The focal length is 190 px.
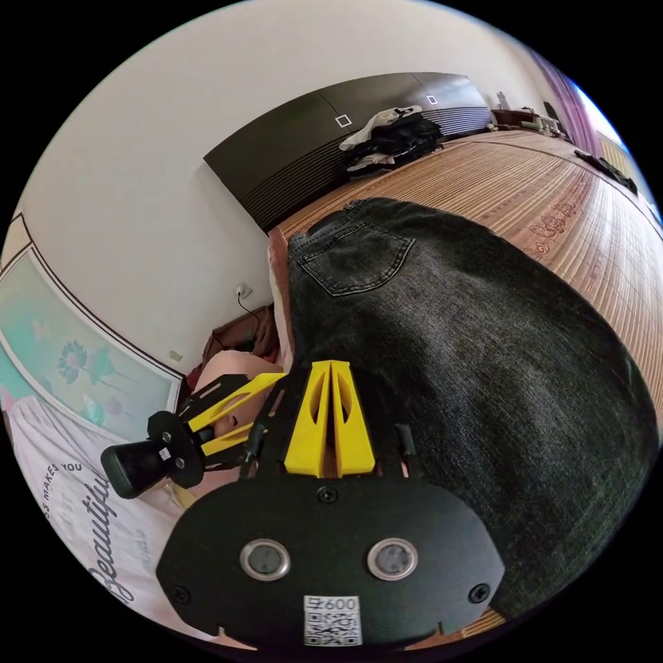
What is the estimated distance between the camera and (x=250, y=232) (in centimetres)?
114.8

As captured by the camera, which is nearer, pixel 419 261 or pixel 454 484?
pixel 454 484

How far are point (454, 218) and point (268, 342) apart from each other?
1240 mm

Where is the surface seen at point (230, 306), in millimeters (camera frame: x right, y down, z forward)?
(-854, -294, 1491)

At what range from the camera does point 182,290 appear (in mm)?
1271

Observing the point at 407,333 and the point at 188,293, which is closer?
the point at 407,333

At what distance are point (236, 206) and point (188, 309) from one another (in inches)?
36.57

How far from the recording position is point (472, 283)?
194 millimetres

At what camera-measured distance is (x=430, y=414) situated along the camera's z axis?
0.155 metres

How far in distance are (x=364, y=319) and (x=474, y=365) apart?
0.139 m

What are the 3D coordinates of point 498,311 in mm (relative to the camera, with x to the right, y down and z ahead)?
(173, -32, 161)

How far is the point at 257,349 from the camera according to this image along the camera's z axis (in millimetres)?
1275

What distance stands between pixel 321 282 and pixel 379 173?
32.03 inches

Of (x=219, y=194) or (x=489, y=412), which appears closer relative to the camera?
(x=489, y=412)

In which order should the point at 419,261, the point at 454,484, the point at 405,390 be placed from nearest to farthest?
the point at 454,484
the point at 405,390
the point at 419,261

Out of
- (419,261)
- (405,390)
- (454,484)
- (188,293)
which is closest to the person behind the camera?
(454,484)

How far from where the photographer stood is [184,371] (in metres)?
1.754

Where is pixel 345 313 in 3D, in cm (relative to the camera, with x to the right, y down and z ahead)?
(1.8, -3.9, 27.0)

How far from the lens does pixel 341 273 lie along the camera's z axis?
1.044 feet

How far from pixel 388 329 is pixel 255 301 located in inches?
59.54

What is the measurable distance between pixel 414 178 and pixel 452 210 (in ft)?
1.044

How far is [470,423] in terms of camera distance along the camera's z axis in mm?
133

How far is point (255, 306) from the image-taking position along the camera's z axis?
5.104ft
